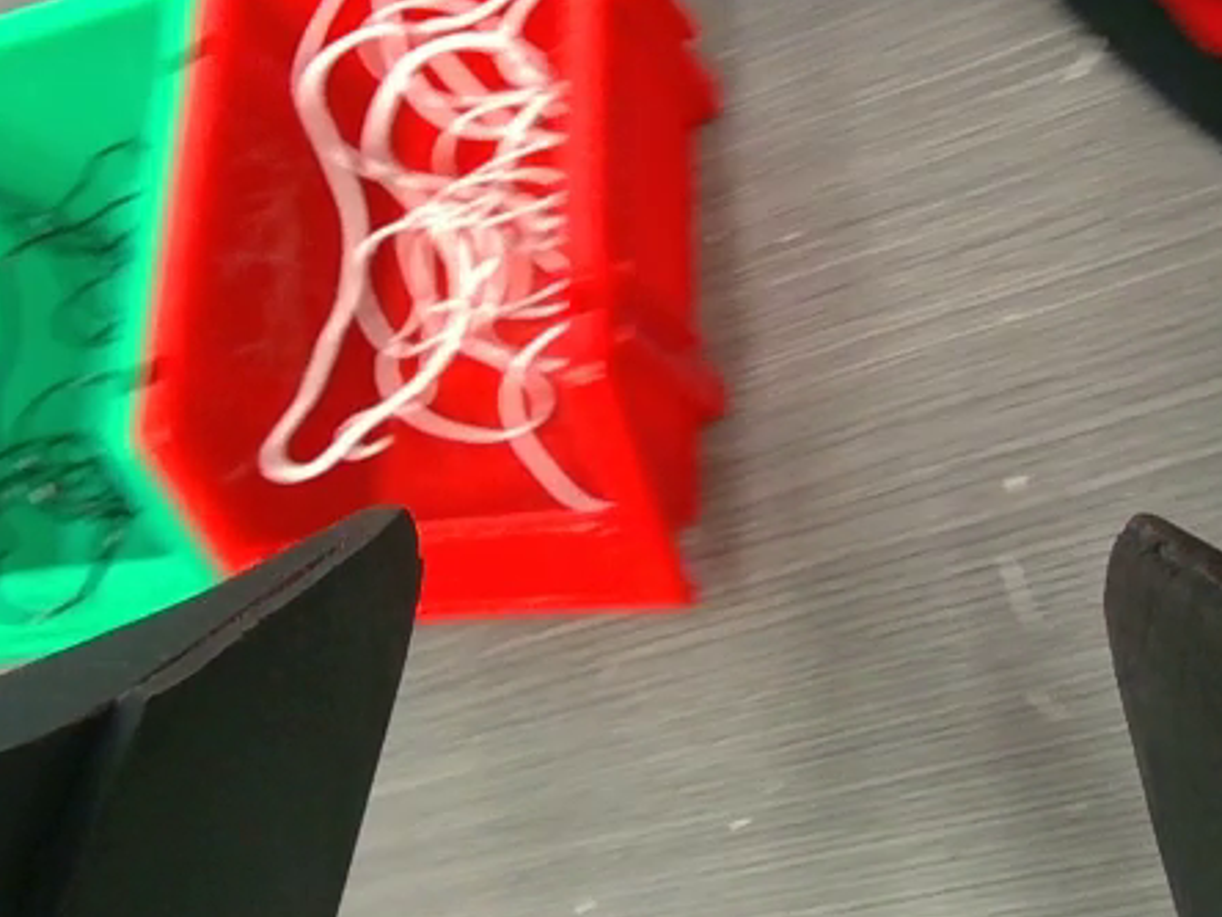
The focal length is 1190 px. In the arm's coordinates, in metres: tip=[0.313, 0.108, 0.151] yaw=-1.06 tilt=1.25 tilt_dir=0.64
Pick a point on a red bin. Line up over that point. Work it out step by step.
Red bin: at (527, 560)
Spot straight below the gripper: (972, 675)
Gap right in the image ≈ -0.092 m
Gap up in the image ≈ 0.024 m
Image right, in the arm's axes = (cos(yaw), sin(yaw)) = (cos(-1.06), sin(-1.06)) = (0.489, -0.872)
Image up, in the arm's axes = (-sin(yaw), cos(yaw)) = (0.872, 0.489)
Move = gap right × image right + gap up × image up = -0.092 × (0.489, -0.872) + 0.024 × (0.872, 0.489) = (-0.024, 0.092) m
Goal = tip + move = (0.313, 0.108) + (-0.024, 0.092) = (0.289, 0.200) m
Distance to move = √((-0.024)² + 0.092²) = 0.095 m
Lined up before the move (within 0.02 m)? 0.095 ≥ 0.02, so no
